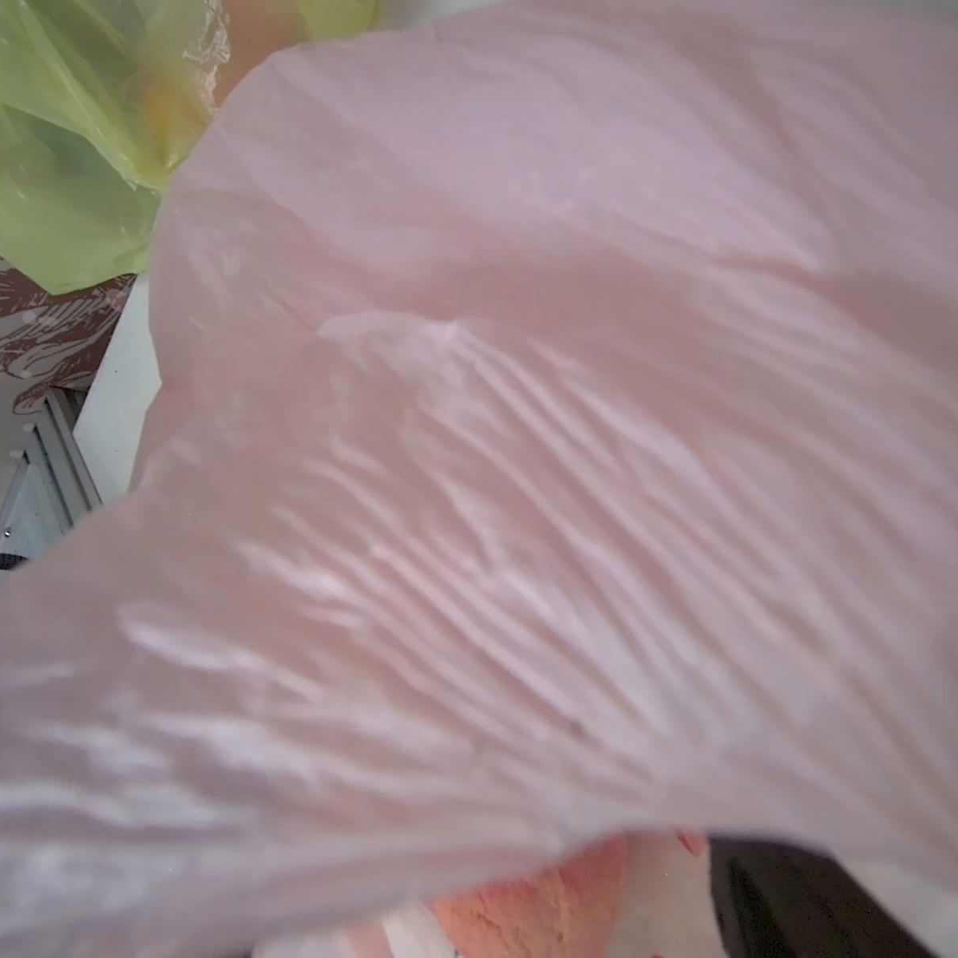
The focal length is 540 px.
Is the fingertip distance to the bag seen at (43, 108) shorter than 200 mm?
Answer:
no
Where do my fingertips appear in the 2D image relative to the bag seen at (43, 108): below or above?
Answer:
below
